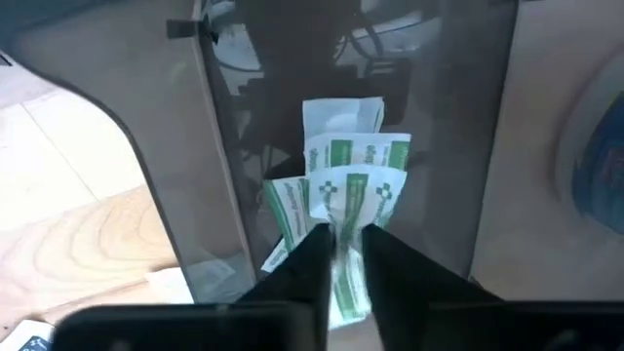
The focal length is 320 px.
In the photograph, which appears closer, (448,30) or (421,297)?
(421,297)

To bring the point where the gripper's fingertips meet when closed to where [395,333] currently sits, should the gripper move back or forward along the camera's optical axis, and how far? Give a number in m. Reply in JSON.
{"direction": "back", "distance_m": 0.036}

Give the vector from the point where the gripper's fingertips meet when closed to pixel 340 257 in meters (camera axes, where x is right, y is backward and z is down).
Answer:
(-0.001, 0.002, 0.008)

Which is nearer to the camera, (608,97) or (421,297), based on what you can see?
(421,297)

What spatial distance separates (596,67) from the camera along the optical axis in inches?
5.17

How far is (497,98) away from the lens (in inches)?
5.27

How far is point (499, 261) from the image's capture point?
0.589 ft

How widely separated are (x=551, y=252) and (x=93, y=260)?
0.809 ft

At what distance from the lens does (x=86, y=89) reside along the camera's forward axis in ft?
0.385

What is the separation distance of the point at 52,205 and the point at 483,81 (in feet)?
0.633

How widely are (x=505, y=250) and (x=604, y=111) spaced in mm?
83

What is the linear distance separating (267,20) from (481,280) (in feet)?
0.589

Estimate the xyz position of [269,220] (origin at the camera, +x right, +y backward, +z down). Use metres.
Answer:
(-0.022, -0.152, 0.020)

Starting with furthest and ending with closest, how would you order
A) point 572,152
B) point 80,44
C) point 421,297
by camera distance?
point 572,152
point 80,44
point 421,297

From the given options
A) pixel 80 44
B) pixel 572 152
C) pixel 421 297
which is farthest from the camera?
pixel 572 152

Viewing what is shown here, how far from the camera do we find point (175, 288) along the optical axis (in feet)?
0.540

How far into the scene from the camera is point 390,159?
0.343ft

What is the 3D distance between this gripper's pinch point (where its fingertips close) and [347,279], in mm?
16

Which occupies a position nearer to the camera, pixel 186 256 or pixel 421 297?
pixel 421 297

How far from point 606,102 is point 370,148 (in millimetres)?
114

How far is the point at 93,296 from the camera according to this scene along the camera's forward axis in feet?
0.537

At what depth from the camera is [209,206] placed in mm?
145

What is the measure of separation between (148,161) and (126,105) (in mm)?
24

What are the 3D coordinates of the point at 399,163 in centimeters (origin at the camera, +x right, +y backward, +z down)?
(2.8, -10.5, -0.5)

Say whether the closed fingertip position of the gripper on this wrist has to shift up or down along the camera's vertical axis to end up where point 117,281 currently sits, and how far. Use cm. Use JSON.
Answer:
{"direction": "down", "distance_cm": 3.3}

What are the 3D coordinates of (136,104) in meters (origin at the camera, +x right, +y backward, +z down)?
(-0.069, -0.122, -0.029)

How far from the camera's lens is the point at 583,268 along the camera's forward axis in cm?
19.0
